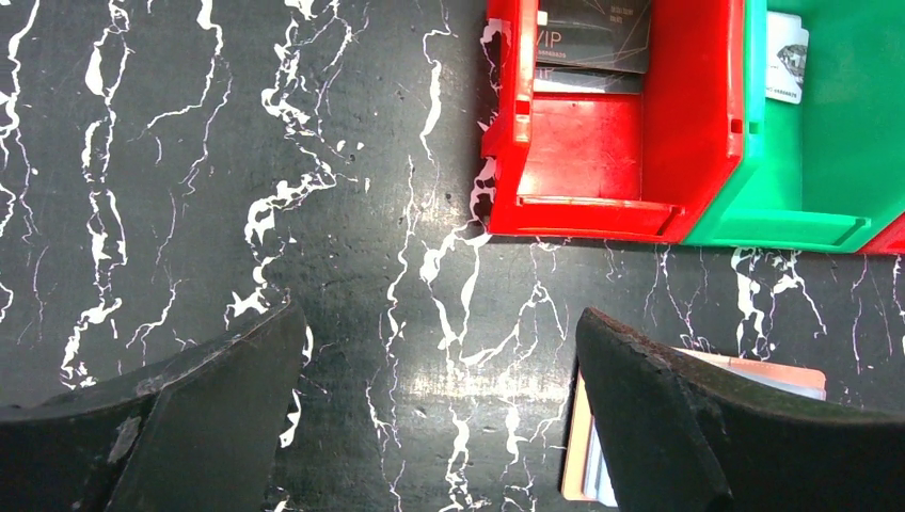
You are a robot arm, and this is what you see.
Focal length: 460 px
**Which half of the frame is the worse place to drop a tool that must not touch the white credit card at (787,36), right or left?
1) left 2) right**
2) right

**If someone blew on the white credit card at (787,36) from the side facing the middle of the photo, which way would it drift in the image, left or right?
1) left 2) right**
2) right

